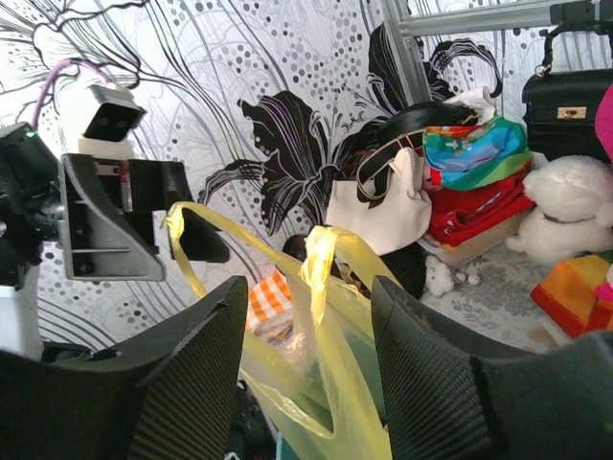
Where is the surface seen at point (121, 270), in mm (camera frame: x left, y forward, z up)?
(125, 248, -24)

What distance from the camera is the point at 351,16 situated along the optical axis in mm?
817

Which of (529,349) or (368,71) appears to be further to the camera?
(368,71)

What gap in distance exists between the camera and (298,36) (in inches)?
30.74

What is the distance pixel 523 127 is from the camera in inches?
30.13

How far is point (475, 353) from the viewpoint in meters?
0.070

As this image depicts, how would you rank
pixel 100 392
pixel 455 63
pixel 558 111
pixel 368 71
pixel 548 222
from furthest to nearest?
pixel 368 71 → pixel 455 63 → pixel 548 222 → pixel 558 111 → pixel 100 392

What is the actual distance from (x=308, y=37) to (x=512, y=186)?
0.520m

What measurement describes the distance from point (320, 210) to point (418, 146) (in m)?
0.304

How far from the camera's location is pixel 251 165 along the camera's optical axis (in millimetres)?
851

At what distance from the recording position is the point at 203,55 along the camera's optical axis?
0.714 m

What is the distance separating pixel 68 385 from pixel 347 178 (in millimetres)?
924

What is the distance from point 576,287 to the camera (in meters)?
0.597

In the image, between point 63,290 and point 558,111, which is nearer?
point 558,111

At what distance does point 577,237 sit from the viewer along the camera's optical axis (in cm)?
62.9

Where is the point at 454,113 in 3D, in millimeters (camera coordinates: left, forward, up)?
(-316, 799, 262)

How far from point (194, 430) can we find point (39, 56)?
0.749m
